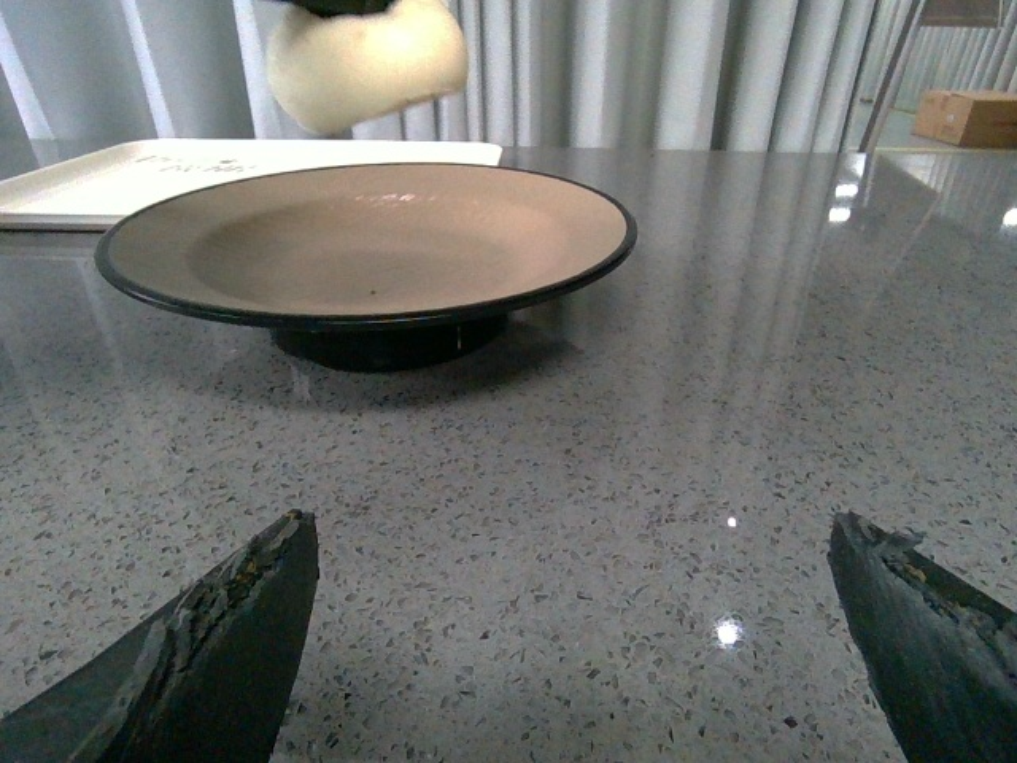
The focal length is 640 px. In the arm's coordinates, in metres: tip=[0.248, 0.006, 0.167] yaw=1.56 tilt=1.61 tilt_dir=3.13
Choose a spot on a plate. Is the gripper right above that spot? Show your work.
Plate: pixel (378, 245)
Spot straight below the gripper: (556, 743)
Offset right in the image ~ -0.079 m
Offset up in the image ~ 0.256 m
Image right, in the arm's axes = (cos(yaw), sin(yaw)) = (cos(1.56), sin(1.56)) = (0.011, 1.000)
Image up, in the arm's axes = (-sin(yaw), cos(yaw)) = (-1.000, 0.011)
Move = offset right * image right + offset up * image up = -0.079 * (0.011, 1.000) + 0.256 * (-1.000, 0.011) = (-0.257, -0.076) m
Goal = tip + move = (0.248, 0.006) + (-0.257, -0.076) = (-0.009, -0.070) m
Distance to move = sqrt((-0.257)**2 + (-0.076)**2) = 0.268 m
Lined up (within 0.02 m)? 0.268 >= 0.02, so no
